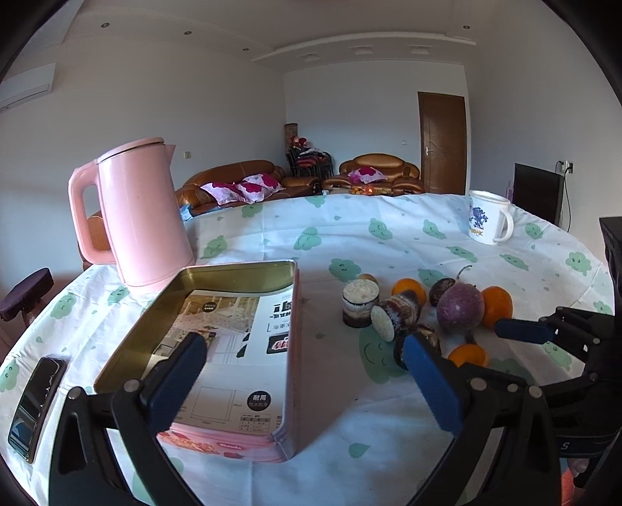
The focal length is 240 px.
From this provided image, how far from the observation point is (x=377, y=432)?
0.13m

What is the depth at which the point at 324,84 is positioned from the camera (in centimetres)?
357.1

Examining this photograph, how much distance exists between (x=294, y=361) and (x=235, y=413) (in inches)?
2.47

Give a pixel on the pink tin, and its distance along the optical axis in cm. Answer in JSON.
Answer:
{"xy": [237, 268], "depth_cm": 27.5}

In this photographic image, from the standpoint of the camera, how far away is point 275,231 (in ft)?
1.46

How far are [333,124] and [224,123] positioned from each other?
6.824ft

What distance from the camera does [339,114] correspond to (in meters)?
3.77

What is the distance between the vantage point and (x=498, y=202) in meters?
0.33

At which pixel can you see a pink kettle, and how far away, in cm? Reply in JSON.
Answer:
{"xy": [143, 210], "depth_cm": 28.2}

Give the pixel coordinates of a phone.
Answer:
[35, 396]

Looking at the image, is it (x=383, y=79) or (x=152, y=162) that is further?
(x=383, y=79)

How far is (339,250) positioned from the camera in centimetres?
39.1

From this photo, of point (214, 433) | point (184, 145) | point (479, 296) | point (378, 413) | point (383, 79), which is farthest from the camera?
point (383, 79)

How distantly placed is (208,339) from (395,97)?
4.64 metres

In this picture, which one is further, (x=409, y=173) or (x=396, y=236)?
(x=409, y=173)

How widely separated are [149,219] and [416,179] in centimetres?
376.8

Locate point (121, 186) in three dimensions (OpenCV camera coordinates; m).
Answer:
(-0.261, -0.114, 0.250)

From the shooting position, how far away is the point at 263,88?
134.12 inches

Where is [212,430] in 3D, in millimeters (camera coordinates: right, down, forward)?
(-47, 84, 94)

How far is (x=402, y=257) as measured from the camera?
13.88 inches
